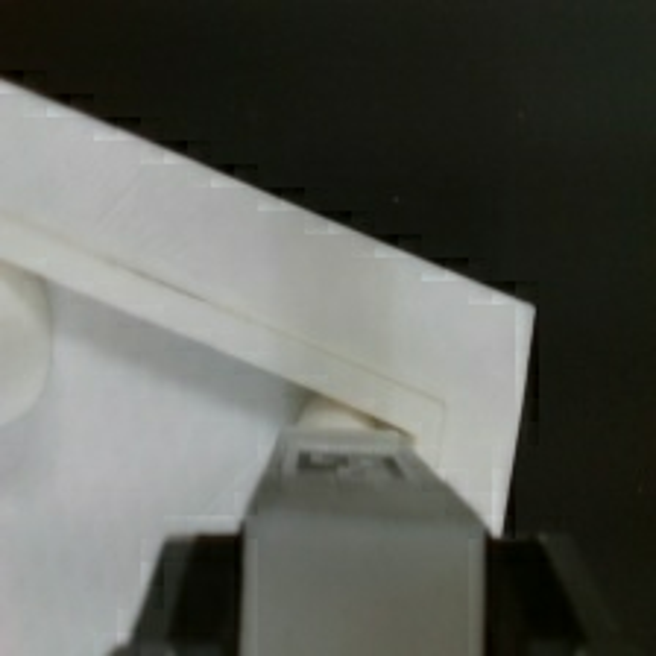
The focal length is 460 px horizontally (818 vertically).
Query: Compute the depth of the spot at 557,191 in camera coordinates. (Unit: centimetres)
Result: I'd say 15.4 centimetres.
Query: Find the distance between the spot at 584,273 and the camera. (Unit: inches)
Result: The depth is 6.1 inches.
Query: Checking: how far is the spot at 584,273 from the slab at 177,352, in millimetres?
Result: Approximately 138 millimetres.
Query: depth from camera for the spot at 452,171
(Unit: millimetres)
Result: Approximately 154 millimetres.
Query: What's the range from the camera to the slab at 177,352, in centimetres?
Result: 15.7 centimetres.
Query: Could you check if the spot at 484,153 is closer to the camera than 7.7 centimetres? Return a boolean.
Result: False
